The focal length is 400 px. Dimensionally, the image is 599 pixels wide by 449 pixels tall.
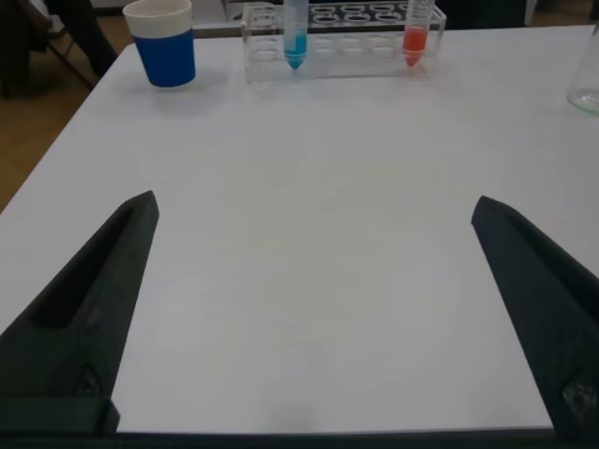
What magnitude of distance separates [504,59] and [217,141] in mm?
412

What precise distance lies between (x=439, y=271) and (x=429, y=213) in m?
0.061

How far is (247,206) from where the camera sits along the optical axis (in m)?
0.338

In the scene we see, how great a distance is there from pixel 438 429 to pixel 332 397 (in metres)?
0.057

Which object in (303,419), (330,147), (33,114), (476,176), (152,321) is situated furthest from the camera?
(33,114)

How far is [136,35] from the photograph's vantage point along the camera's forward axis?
0.443 m

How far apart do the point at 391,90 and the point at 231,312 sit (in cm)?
35.0

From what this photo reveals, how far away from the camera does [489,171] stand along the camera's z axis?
37.4 centimetres

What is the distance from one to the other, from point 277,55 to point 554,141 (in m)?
0.328

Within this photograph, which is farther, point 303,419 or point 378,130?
point 378,130

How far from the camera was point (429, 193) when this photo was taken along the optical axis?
1.149ft

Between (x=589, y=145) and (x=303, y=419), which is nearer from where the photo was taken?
(x=303, y=419)

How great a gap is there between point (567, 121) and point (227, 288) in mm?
400

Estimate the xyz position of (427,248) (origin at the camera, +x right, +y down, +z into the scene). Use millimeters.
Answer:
(95, 18, 305)

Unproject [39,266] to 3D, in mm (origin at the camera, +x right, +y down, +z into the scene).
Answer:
(-194, 31, 290)

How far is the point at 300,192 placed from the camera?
13.82 inches

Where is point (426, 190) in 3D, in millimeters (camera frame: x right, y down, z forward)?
(109, -30, 354)

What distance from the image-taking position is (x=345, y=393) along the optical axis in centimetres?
22.7

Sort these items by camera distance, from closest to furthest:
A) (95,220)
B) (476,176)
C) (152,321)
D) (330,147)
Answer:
(152,321) < (95,220) < (476,176) < (330,147)

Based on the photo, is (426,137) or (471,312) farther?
(426,137)

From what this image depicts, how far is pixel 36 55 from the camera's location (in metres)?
2.481

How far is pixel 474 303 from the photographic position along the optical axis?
0.887 feet

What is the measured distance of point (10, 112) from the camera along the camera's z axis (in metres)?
1.940
